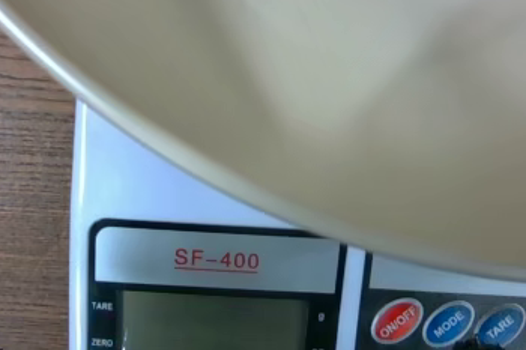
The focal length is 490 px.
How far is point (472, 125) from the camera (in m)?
0.101
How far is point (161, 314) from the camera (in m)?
0.131
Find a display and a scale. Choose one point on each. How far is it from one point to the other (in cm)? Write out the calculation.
Display: pixel (188, 329), depth: about 13.2 cm
Scale: pixel (259, 334), depth: about 13.3 cm
Difference across the image: about 1.9 cm
Depth difference = 13.3 - 13.2 = 0.1 cm
Straight-line distance = sqrt(difference across the image^2 + depth difference^2) = sqrt(1.9^2 + 0.1^2) = 1.9 cm
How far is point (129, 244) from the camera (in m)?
0.129
